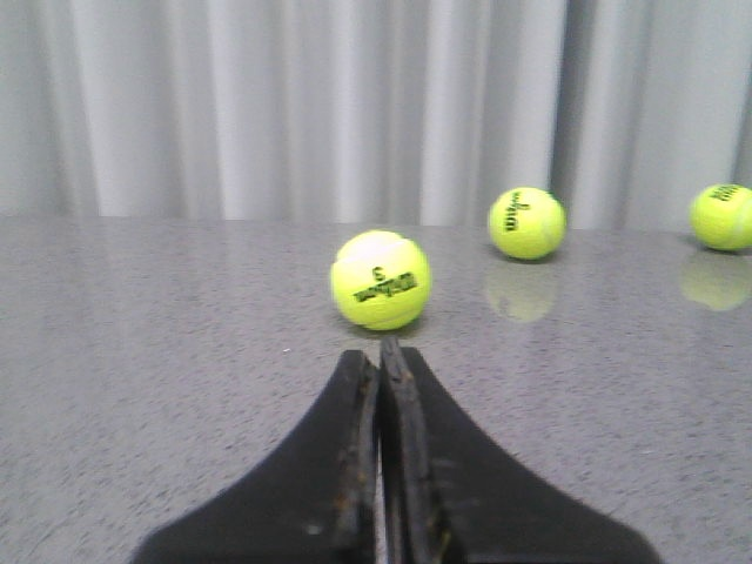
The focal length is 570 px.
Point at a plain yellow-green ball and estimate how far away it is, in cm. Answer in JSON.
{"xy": [380, 275], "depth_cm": 36.6}
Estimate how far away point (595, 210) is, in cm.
66.5
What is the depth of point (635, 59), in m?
0.62
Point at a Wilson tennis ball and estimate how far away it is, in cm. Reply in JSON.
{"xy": [525, 217], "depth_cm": 51.7}
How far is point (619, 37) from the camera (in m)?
0.60
